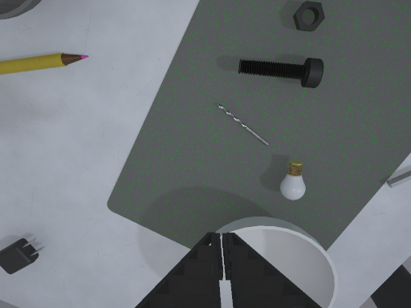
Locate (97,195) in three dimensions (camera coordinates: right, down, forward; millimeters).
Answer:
(-112, 43, 283)

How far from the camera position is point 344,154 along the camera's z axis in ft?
0.823

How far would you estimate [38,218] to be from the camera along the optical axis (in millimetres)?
298

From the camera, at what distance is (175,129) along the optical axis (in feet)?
0.831

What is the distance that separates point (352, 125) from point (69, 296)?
14.44 inches

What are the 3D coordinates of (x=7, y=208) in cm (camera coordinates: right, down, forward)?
(-21.4, 6.0, 29.6)

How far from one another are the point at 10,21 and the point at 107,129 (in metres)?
0.119

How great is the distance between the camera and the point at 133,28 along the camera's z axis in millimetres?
228

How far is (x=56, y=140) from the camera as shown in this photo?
266 millimetres

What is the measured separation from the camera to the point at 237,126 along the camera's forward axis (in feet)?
0.816

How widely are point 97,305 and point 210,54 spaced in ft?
1.047

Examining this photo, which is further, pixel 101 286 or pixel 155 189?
pixel 101 286

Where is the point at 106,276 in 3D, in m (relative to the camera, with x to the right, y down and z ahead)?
(-0.115, 0.142, 0.318)

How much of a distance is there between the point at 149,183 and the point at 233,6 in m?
0.176

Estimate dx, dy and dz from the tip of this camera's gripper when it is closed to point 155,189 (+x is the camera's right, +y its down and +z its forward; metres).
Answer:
(-0.057, -0.003, 0.146)

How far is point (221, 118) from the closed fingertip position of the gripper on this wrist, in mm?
137

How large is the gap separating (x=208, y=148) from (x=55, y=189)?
0.166m

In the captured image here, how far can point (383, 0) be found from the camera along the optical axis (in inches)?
8.23

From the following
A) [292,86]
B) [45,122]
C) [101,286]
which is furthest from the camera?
[101,286]

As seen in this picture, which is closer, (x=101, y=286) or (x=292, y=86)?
(x=292, y=86)

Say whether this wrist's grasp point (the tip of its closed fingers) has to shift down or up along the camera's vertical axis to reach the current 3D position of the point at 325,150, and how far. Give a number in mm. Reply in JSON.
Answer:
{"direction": "up", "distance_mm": 43}

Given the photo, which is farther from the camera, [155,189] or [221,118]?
[155,189]

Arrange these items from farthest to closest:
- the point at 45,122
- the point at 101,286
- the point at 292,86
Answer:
the point at 101,286 → the point at 45,122 → the point at 292,86

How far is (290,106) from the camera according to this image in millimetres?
240

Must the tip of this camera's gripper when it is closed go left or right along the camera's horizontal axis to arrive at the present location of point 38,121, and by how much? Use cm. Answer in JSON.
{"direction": "left", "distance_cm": 16.7}

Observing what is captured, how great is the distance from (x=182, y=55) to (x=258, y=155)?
0.113 metres

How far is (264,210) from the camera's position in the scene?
275 millimetres
